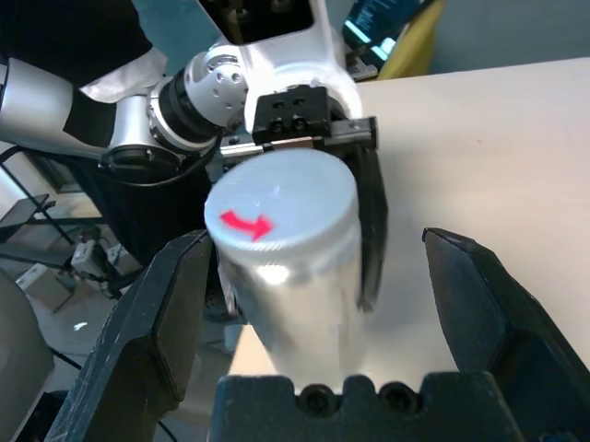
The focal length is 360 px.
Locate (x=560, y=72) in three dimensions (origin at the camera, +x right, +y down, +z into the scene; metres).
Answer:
(0.421, -0.231, 0.561)

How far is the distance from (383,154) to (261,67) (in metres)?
0.313

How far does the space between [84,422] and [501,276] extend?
9.5 centimetres

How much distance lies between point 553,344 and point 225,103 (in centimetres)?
26.7

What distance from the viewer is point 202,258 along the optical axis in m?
0.113

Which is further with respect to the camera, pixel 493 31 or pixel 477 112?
pixel 493 31

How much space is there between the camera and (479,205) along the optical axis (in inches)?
14.84

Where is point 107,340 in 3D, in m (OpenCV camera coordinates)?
(-0.038, 0.025, 0.074)

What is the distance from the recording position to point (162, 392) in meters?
0.082

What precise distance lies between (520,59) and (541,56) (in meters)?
0.064

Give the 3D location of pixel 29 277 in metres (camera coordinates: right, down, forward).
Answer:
(-0.879, 0.194, 1.211)

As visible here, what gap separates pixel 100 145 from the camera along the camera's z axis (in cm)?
34.3

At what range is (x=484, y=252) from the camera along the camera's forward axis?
100 millimetres

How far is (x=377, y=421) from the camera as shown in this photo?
54mm

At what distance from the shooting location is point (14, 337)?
0.267 metres

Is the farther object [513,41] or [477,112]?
[513,41]

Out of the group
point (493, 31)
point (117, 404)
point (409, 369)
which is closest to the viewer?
point (117, 404)

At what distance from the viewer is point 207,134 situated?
32.6 centimetres

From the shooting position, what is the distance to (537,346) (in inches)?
2.89

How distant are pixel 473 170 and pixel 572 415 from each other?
0.404m

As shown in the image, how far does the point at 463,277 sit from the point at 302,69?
155 mm

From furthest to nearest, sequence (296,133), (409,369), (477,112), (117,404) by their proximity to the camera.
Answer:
(477,112)
(409,369)
(296,133)
(117,404)
